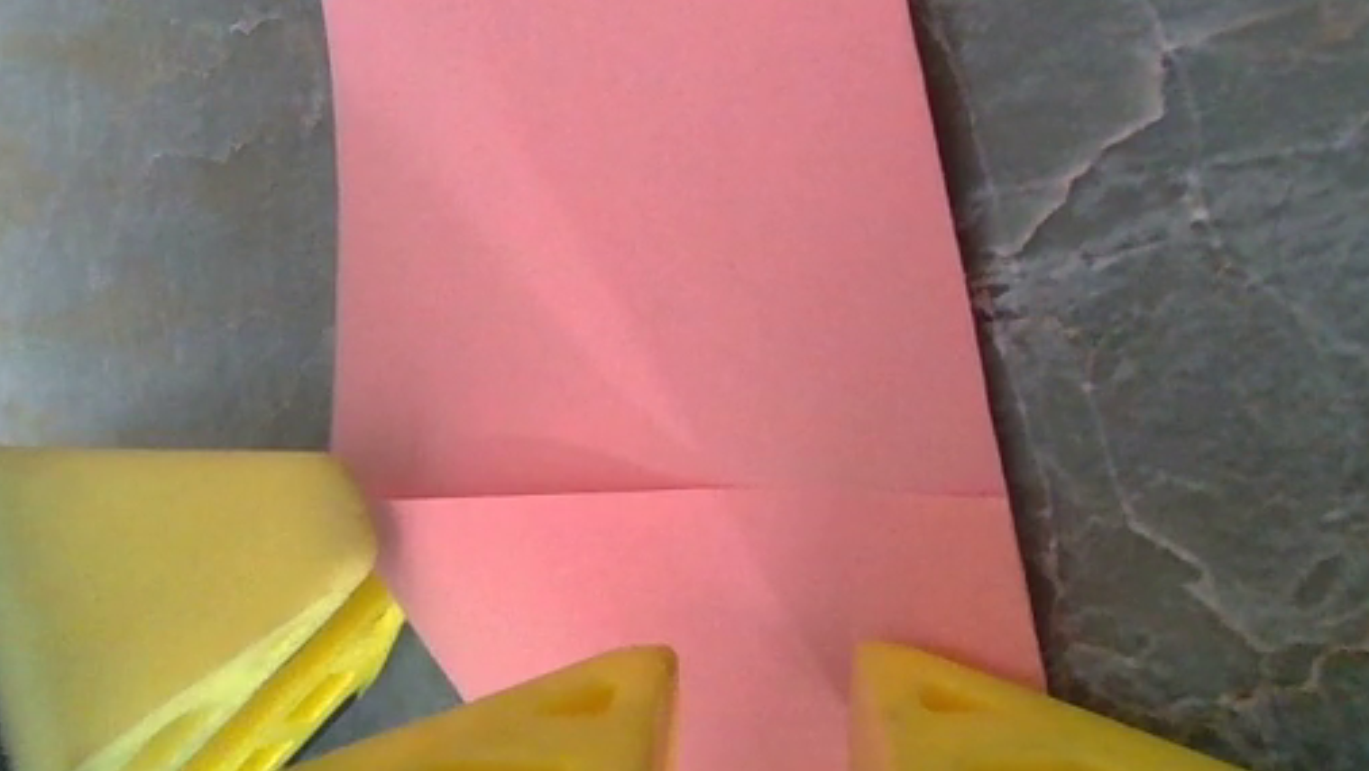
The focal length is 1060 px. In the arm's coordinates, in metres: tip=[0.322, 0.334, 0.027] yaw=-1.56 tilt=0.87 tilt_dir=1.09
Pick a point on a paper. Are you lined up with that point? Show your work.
Paper: pixel (650, 258)
Spot straight below the gripper: (814, 675)
Offset right in the image ≈ -0.023 m
Offset up in the image ≈ 0.037 m
Image right, in the arm's axes = (cos(yaw), sin(yaw)) = (cos(-1.56), sin(-1.56)) = (0.011, -1.000)
Image up, in the arm's axes = (-sin(yaw), cos(yaw)) = (1.000, 0.011)
Move = offset right × image right + offset up × image up = -0.023 × (0.011, -1.000) + 0.037 × (1.000, 0.011) = (0.037, 0.023) m
Target = tip + move = (0.322, 0.334) + (0.037, 0.023) = (0.359, 0.357) m
Length of the move = √(0.037² + 0.023²) = 0.044 m
Lined up (within 0.02 m)? 0.044 ≥ 0.02, so no
